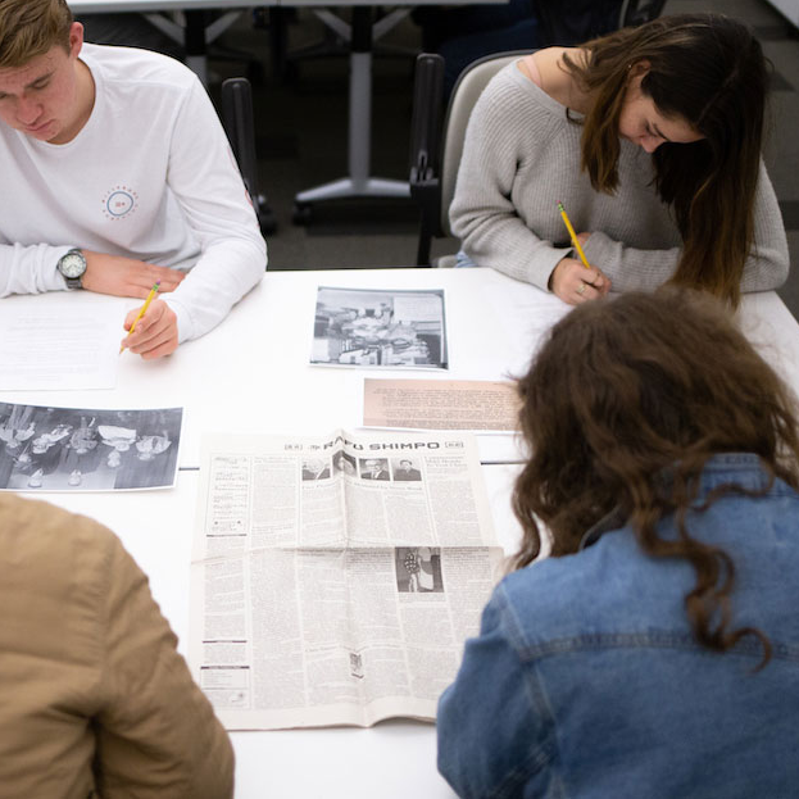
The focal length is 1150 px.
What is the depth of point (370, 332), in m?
1.70
